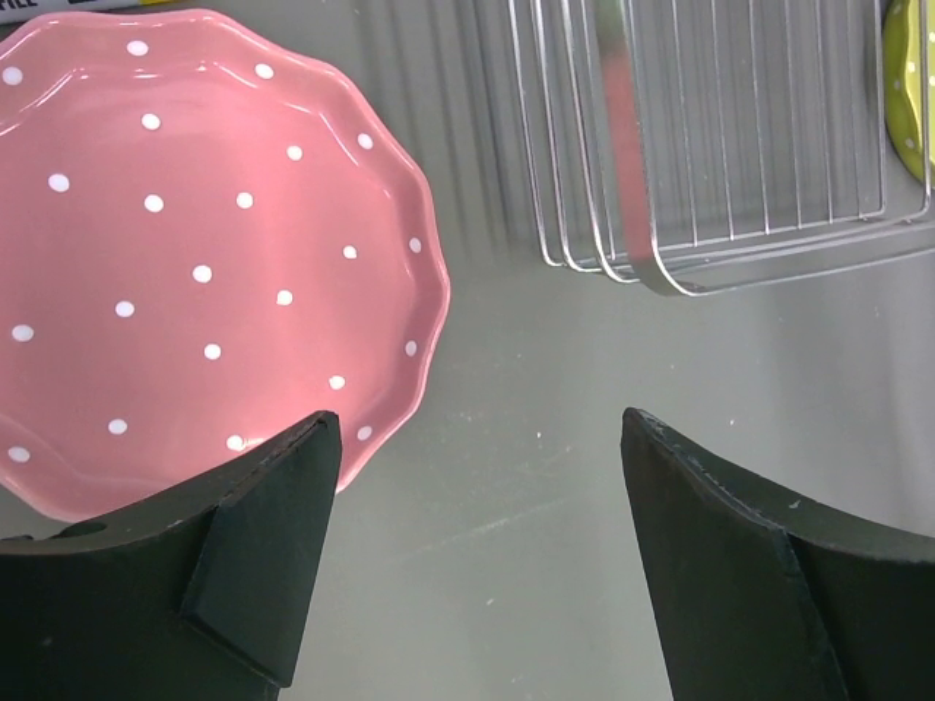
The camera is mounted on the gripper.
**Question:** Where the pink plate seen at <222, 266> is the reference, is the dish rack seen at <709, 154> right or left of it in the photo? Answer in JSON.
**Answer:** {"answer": "right"}

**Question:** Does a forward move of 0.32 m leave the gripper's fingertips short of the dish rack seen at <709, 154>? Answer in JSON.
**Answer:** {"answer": false}

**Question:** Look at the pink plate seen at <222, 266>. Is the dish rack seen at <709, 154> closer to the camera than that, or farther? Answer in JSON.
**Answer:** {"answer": "farther"}

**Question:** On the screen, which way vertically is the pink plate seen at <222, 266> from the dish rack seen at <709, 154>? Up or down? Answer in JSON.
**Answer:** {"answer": "down"}

